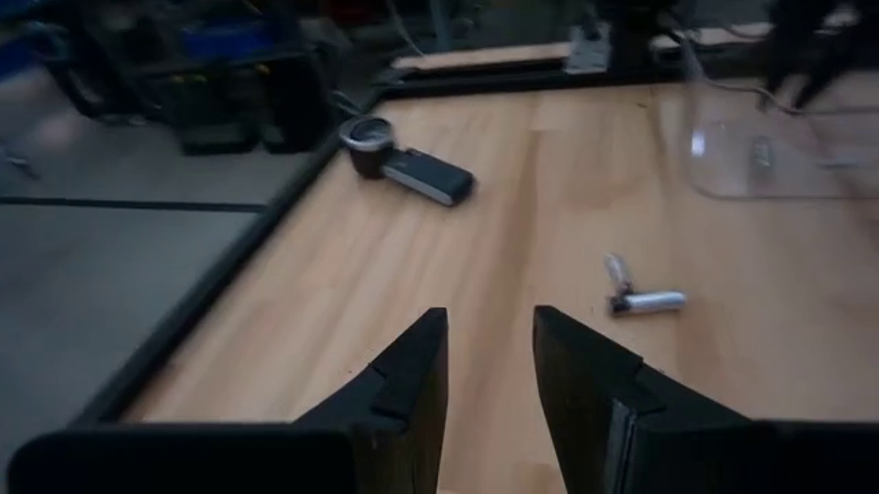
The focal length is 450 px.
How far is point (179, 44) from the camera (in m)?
2.931
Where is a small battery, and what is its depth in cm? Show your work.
Position in the image: (657, 301)
Edge pixels: (610, 306), (685, 298)
Apparent span = sqrt((685 - 610)^2 + (306 - 298)^2) = 75 px
Real span ≈ 5.1 cm
Distance = focal length * real span / apparent span = 450 * 5.1 / 75 = 30.6 cm
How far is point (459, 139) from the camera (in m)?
0.561
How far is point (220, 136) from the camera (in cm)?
268.0
